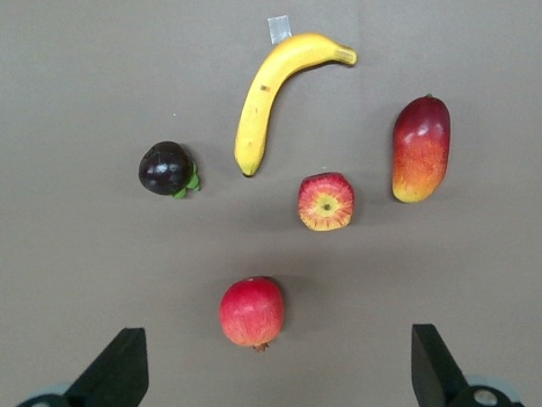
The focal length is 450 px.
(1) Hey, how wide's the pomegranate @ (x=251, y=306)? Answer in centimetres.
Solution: 7.4 cm
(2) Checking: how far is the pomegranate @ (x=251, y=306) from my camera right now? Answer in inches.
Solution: 20.2 in
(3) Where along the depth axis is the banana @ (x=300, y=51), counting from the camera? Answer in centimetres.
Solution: 49.6 cm
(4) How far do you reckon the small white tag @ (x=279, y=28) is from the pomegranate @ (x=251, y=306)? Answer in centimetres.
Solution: 32.4 cm
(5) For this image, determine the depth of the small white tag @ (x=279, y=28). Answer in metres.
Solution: 0.526 m
